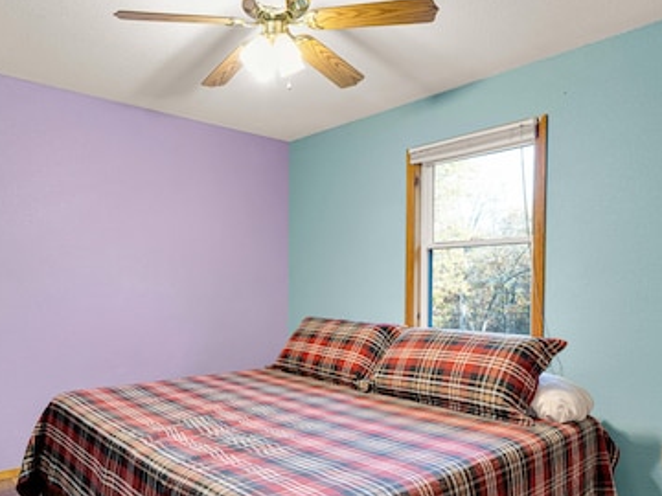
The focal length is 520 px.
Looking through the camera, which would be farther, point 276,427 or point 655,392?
point 655,392

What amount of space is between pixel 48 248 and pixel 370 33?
2.19m

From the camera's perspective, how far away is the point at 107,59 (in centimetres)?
273

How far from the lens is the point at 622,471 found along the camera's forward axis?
105 inches

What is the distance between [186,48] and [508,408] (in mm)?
2277

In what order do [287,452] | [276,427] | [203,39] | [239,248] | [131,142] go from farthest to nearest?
[239,248] → [131,142] → [203,39] → [276,427] → [287,452]

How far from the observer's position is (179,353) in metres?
3.64

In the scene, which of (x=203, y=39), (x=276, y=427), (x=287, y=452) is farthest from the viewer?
(x=203, y=39)

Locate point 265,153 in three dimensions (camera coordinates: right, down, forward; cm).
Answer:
(-57, -77, 435)

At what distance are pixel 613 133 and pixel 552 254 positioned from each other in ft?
2.11

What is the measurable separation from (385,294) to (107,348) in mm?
1934

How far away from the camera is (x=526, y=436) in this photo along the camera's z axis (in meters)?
2.08

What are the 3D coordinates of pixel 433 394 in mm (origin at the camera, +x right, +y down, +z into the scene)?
(460, 692, 2481)

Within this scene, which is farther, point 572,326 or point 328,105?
point 328,105

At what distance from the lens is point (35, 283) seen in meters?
2.92

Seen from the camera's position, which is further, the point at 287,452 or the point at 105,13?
the point at 105,13

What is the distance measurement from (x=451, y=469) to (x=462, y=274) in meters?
1.90

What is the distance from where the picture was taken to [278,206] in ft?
14.5

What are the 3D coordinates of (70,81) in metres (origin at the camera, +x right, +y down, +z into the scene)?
(-1.56, -0.99, 2.99)

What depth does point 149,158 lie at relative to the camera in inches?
139

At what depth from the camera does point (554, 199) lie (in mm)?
3025

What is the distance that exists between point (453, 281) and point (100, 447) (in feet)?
7.87

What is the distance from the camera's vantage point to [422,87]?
340cm
